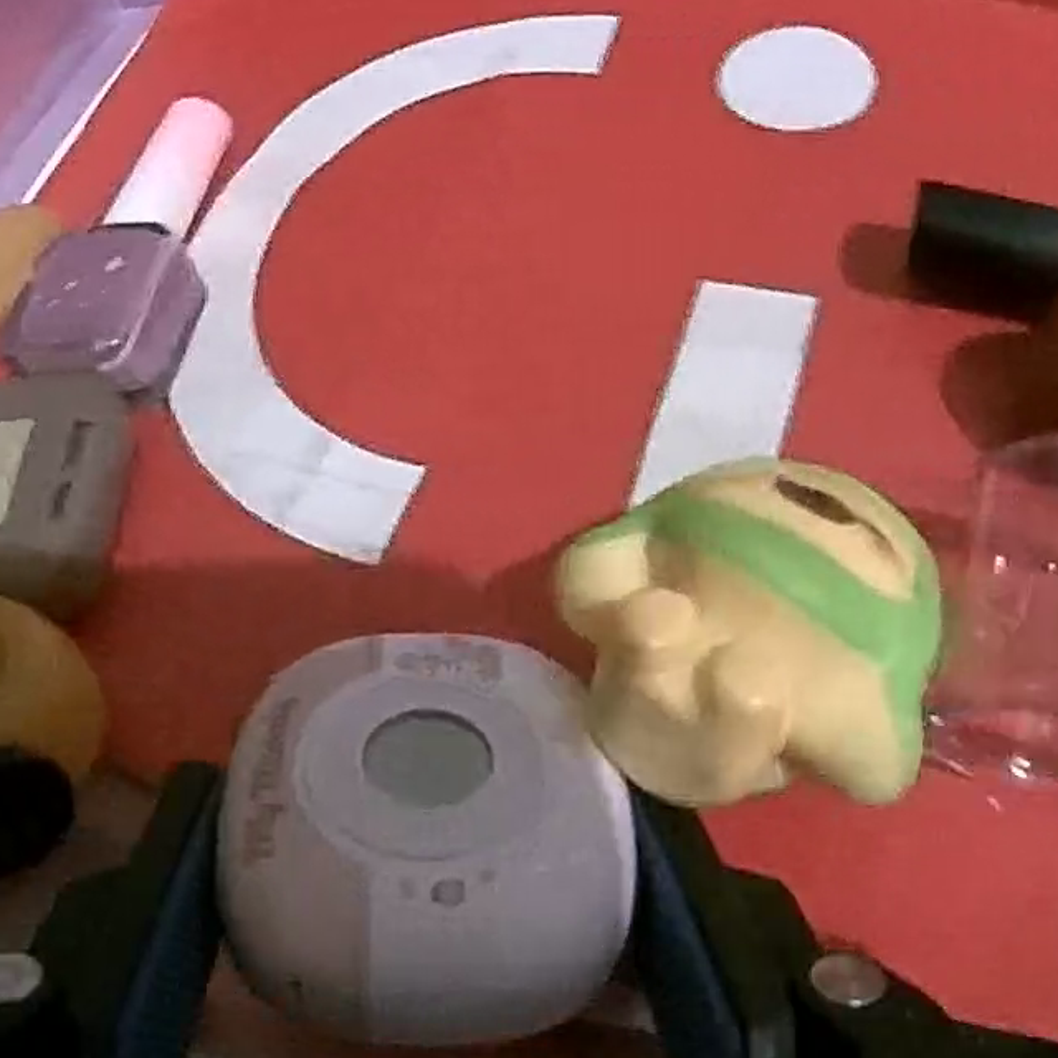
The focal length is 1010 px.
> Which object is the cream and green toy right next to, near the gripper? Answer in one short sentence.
The toy is next to the pale rounded device between the gripper's jaws.
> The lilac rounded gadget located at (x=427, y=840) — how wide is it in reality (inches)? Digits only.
1.7
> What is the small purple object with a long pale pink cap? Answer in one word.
Bottle
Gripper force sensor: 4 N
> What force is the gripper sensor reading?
4 N
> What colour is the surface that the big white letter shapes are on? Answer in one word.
Red
